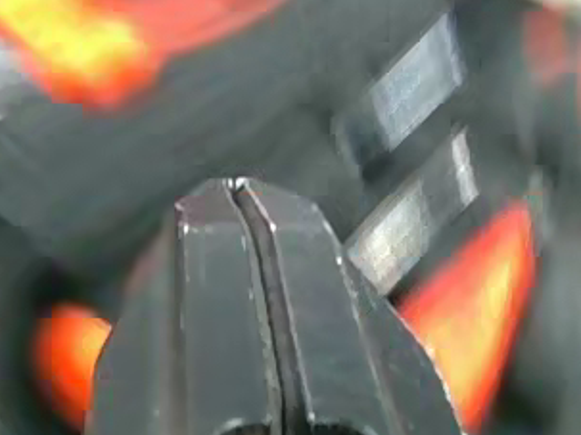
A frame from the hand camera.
The depth of point (x=340, y=4) is twenty-two centimetres.
The depth of point (x=204, y=232) is seven centimetres.
The depth of point (x=208, y=196) is ten centimetres.
The depth of point (x=114, y=98) is sixteen centimetres.
The depth of point (x=54, y=31) is seventeen centimetres.
The depth of point (x=325, y=181) is eighteen centimetres.
